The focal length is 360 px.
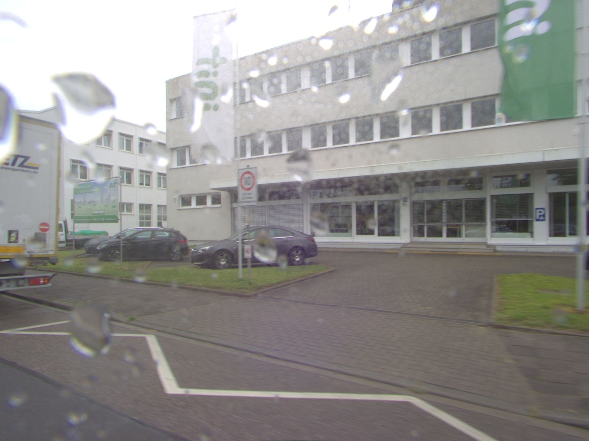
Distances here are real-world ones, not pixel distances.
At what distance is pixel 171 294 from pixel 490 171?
15320 mm

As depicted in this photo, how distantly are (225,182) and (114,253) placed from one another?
865 cm

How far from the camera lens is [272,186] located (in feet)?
72.1

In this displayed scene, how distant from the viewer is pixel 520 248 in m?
16.6

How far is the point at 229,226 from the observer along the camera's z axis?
25.1 meters

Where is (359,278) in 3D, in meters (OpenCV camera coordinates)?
(1.87, 1.59, 10.33)

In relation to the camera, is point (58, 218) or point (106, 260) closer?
point (58, 218)

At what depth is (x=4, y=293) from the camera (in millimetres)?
9063

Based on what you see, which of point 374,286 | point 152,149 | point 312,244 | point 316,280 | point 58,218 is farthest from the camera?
point 152,149

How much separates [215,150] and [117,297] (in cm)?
416

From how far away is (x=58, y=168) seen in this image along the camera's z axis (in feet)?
26.0

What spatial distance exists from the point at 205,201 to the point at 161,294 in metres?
19.9

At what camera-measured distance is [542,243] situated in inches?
642

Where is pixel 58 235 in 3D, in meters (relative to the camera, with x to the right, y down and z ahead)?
(-5.09, 0.31, 7.80)

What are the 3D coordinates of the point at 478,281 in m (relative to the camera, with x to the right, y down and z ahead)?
(4.85, 1.56, 9.52)

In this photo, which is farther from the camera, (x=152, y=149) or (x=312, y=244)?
(x=152, y=149)

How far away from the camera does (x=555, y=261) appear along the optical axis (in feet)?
45.0

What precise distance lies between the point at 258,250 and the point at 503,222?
50.4 feet

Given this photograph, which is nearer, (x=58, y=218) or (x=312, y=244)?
(x=58, y=218)

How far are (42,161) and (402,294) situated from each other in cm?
818

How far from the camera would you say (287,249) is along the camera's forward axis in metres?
13.2

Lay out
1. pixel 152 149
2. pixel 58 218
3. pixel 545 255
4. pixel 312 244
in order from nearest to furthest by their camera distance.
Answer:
pixel 58 218, pixel 312 244, pixel 545 255, pixel 152 149

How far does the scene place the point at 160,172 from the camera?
4370 centimetres
